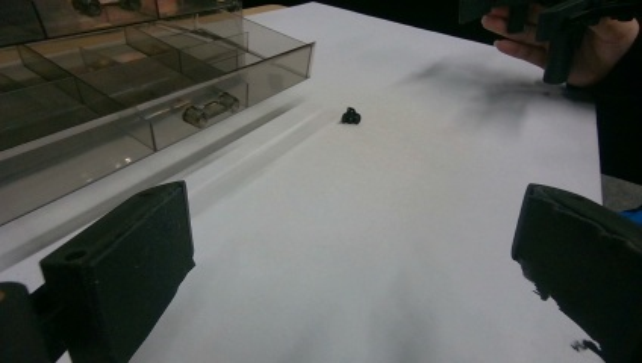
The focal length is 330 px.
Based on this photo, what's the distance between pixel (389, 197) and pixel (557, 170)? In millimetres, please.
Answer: 154 millimetres
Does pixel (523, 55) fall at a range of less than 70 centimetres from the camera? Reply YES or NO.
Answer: YES
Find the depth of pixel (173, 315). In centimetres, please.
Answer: 14.1 centimetres
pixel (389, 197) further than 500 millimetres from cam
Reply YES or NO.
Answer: NO
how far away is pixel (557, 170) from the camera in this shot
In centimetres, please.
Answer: 26.3 centimetres
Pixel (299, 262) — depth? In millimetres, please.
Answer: 169 millimetres
